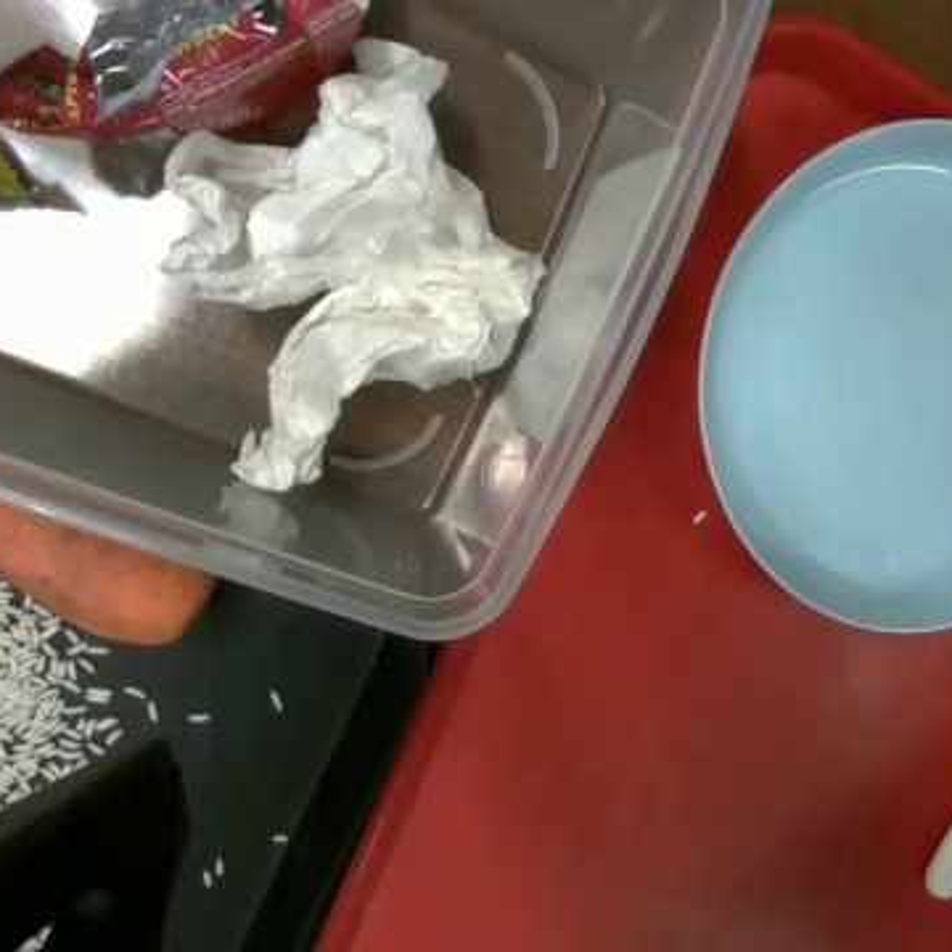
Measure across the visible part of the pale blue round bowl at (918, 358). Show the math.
Physical span: about 18.6 cm
Edge pixels: (920, 122), (920, 630)
Span in the image = 630 - 122 = 508 px
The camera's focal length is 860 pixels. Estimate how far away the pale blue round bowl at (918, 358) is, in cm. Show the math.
Depth = focal length * physical span / span in the image = 860 * 18.6 / 508 = 31.5 cm
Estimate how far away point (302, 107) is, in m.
0.249
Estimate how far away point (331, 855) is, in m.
0.279
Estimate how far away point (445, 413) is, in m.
0.285
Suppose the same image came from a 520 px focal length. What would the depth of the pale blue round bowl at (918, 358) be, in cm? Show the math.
Depth = focal length * physical span / span in the image = 520 * 18.6 / 508 = 19.0 cm
